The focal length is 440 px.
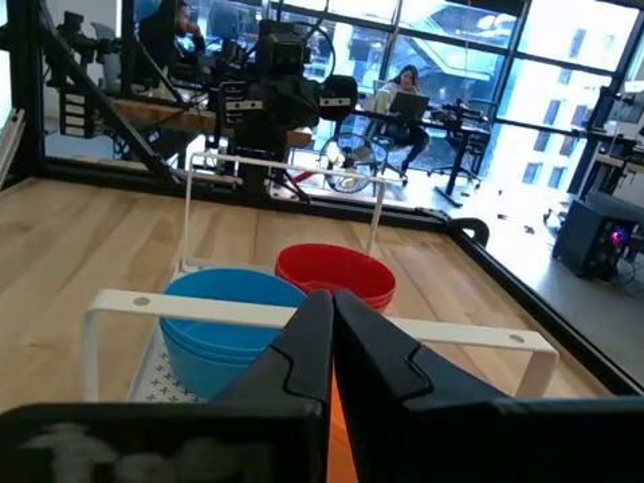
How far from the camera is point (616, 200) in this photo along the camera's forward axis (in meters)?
3.467

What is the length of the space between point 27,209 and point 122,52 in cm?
166.0

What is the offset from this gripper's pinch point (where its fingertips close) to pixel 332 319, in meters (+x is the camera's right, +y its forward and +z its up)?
(-0.003, -0.023, 0.003)

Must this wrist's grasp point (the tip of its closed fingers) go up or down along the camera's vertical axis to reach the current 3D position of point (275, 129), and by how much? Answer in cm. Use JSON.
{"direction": "up", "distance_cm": 16.3}

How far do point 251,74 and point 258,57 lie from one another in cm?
3.9

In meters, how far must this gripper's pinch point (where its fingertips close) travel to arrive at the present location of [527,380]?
0.147

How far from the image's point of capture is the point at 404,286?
57.2 centimetres

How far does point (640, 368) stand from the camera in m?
2.284

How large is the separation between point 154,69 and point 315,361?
81.90 inches

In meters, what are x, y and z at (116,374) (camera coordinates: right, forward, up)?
(-0.155, 0.321, -0.101)

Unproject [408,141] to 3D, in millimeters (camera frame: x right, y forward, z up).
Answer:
(894, 4595, 1040)

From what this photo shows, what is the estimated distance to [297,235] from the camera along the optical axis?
0.666 metres

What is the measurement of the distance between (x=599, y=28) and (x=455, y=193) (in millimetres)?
2151

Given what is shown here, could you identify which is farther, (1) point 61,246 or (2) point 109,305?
(1) point 61,246

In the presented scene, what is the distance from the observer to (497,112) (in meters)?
4.796

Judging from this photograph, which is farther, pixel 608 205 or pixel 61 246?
pixel 608 205

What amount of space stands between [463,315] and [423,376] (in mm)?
490

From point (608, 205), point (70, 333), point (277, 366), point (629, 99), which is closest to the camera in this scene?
point (277, 366)

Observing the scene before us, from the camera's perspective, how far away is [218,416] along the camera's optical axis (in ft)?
0.113

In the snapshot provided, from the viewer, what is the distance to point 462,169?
4.994 m

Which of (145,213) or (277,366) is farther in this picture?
(145,213)

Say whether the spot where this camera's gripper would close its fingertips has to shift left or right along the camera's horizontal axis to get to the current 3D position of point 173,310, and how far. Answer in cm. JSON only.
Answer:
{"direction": "left", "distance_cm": 6.5}

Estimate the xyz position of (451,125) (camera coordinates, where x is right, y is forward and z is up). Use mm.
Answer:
(1343, 4616, 1210)

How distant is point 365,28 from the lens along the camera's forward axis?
4.507m

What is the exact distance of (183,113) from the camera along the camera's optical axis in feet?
5.379

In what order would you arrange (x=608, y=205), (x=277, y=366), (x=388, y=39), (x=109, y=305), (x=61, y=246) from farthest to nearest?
(x=388, y=39), (x=608, y=205), (x=61, y=246), (x=109, y=305), (x=277, y=366)

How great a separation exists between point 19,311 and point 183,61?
2001 mm
